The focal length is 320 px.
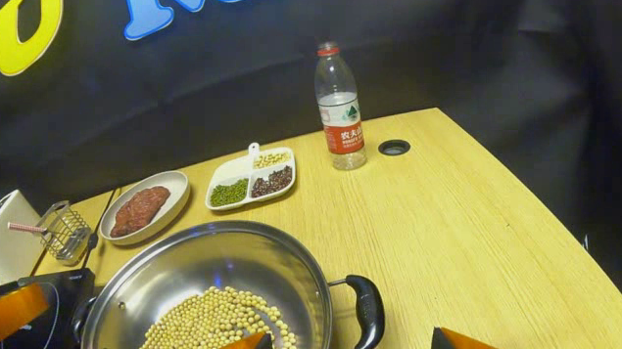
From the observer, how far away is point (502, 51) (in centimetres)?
51.7

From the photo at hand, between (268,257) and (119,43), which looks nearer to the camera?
(268,257)

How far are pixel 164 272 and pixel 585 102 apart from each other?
847 millimetres

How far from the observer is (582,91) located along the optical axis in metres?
0.47

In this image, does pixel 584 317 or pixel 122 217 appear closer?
pixel 584 317

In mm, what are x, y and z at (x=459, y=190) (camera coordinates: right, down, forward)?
(202, 21, 393)

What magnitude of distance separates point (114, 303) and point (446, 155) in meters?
0.53

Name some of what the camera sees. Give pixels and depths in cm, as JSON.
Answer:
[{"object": "pale wood-grain desk", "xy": [483, 239], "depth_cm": 30.7}]

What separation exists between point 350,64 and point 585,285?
563mm

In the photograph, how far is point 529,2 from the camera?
0.42 meters

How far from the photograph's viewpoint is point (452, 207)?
1.209 feet

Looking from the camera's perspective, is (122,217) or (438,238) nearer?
(438,238)

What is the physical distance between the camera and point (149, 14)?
1.599ft

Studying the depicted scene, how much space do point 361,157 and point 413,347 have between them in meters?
0.34

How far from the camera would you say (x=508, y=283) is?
0.25 metres

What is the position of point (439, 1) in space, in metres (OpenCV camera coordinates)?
(0.232, -0.393, 0.487)

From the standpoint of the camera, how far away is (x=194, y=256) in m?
0.34

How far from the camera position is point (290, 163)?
0.54 meters
